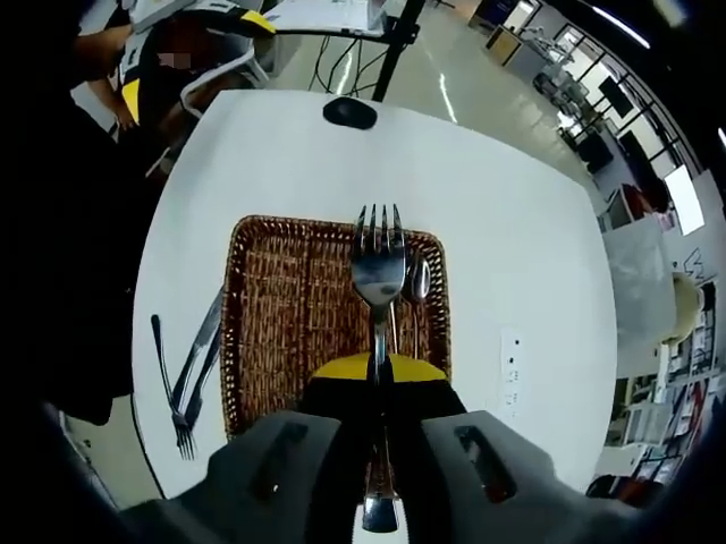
I need to know: is the spoon at (419, 278) over 70cm from the camera?
[A] No
[B] Yes
[A] No
Please compute the straight-line distance between the wicker tray at (266, 306) and the spoon at (419, 278).
[A] 8.9cm
[B] 19.2cm
[B] 19.2cm
What's the length of the vector from the white table at (499, 227) to the fork at (378, 272)?
[A] 15.5cm
[B] 37.0cm
[C] 23.9cm
[D] 57.1cm
[B] 37.0cm
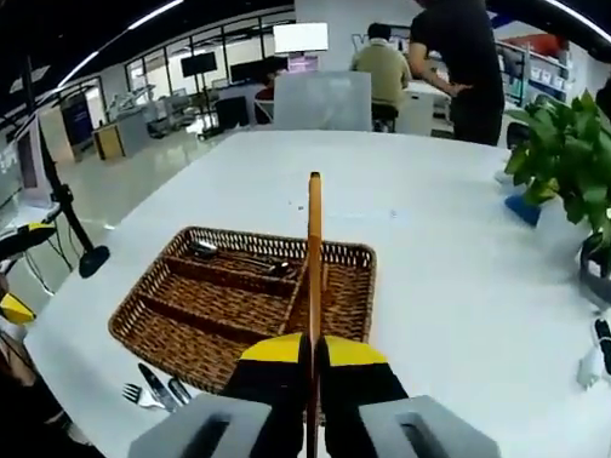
I need to know: is the spot at (333, 24) over 710cm from the camera?
[A] Yes
[B] No
[B] No
Please compute the straight-line distance between the spot at (333, 24) and the tray at (199, 320).
[A] 556.4cm
[B] 948.4cm
[A] 556.4cm
What's the length of the vector from the spot at (506, 196) to the loose cutlery at (155, 389)?
[A] 87.9cm
[B] 44.3cm
[A] 87.9cm
